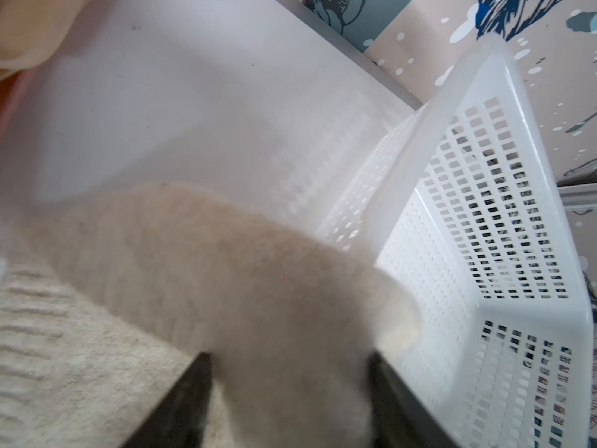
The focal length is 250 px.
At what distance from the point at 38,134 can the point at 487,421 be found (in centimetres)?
45.2

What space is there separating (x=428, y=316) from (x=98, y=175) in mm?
333

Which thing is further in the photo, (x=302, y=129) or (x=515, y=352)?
(x=515, y=352)

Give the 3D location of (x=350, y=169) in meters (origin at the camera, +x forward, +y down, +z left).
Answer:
(0.247, -0.050, -0.050)

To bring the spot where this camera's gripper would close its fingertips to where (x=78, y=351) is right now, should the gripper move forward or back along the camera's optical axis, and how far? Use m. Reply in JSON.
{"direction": "forward", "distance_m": 0.030}

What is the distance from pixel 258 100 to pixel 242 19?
58 millimetres

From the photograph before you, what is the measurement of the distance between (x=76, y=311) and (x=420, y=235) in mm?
303

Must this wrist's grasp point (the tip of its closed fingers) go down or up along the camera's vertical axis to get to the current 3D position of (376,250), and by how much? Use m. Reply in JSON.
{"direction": "up", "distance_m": 0.040}

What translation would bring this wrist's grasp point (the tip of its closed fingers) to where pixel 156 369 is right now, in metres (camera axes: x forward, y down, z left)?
(0.048, 0.031, 0.079)

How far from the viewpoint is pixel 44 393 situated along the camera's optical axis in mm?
118

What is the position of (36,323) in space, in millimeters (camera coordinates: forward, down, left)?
(117, 46, 129)

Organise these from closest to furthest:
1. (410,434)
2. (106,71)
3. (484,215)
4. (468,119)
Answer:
(410,434)
(106,71)
(468,119)
(484,215)

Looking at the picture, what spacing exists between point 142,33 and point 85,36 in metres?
0.030

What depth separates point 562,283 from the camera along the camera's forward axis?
268mm

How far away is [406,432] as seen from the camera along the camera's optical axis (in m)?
0.066

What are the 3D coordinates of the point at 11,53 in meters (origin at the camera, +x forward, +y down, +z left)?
(0.098, -0.067, 0.121)

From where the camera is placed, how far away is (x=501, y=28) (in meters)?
0.277

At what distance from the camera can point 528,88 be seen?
34.7cm

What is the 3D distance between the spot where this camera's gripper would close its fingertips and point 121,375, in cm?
10.7

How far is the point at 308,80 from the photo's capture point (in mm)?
223

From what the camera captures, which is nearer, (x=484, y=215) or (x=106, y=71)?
(x=106, y=71)

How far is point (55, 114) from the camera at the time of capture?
12.4 cm

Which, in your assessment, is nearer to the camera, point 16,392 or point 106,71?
point 16,392

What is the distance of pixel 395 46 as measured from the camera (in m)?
0.295

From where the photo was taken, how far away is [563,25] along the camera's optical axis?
27.2 cm

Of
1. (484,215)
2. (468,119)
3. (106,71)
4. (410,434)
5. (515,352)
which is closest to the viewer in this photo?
(410,434)

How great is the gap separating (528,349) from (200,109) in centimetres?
42.4
